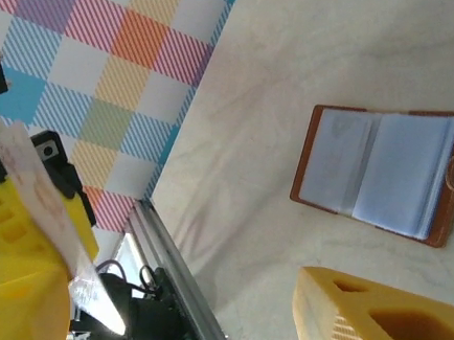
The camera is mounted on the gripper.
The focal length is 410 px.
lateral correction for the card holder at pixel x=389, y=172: right
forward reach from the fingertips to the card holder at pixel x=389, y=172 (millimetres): 226
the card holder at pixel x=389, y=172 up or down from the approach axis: down
